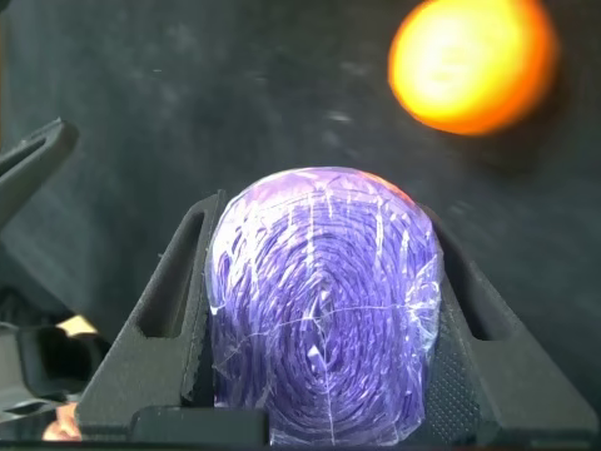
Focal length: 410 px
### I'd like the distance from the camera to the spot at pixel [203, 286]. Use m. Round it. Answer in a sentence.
The spot at pixel [203, 286] lies at roughly 0.09 meters from the camera.

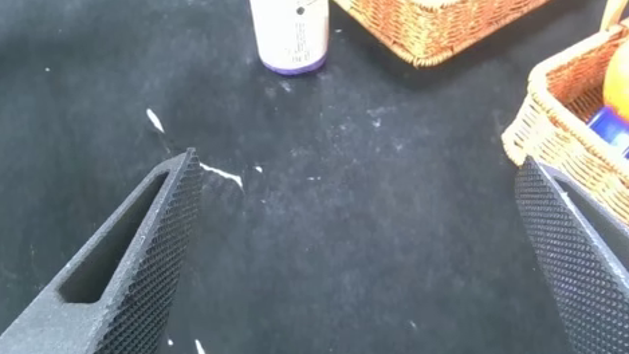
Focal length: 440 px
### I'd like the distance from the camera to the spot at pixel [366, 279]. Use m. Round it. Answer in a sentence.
The spot at pixel [366, 279] lies at roughly 0.29 meters from the camera.

